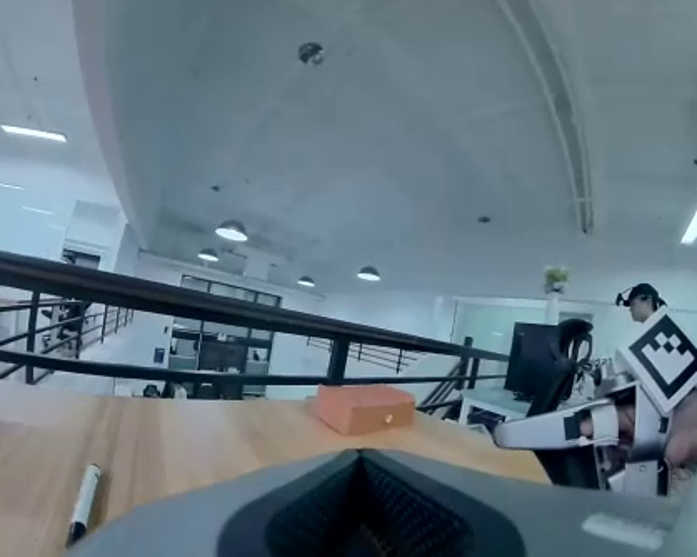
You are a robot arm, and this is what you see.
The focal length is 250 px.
So how far away from us is pixel (407, 347) in this picture?
[A] 1.22 m
[B] 2.66 m
[C] 5.80 m
[D] 12.63 m
[A]
the camera and pixel (392, 134) more than 2.2 m apart?
[A] Yes
[B] No
[A]
Give the 3D distance separating pixel (392, 134) and pixel (552, 167).
[A] 2.22 m
[B] 1.22 m
[A]
Give me the depth of pixel (486, 317).
[A] 3.31 m
[B] 5.68 m
[B]
does pixel (404, 149) exceed 6 m in distance from the camera
[A] Yes
[B] No
[B]
camera to pixel (552, 167) distance pls
[A] 1.30 m
[B] 6.22 m
[C] 13.64 m
[D] 2.84 m
[D]
Figure out whether pixel (377, 249) or pixel (371, 144) is nearer the camera.
[A] pixel (377, 249)
[B] pixel (371, 144)
[B]
